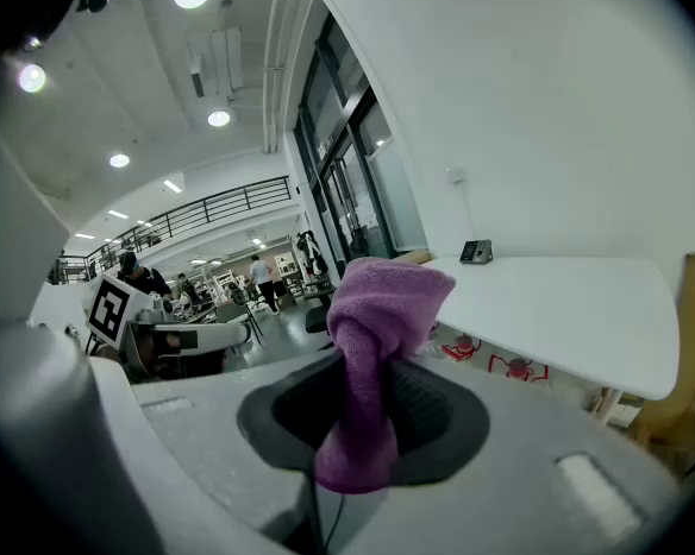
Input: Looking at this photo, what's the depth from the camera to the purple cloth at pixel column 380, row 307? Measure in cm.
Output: Its depth is about 9.7 cm.
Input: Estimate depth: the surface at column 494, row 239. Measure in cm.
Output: Somewhere near 80.6 cm.
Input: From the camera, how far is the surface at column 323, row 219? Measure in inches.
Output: Estimated at 180.0 in.
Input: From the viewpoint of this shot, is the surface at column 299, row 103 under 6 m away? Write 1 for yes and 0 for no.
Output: 1
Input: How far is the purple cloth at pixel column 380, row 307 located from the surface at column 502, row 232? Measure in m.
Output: It's about 1.064 m.
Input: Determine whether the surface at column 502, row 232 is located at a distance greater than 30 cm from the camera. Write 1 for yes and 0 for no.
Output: 1
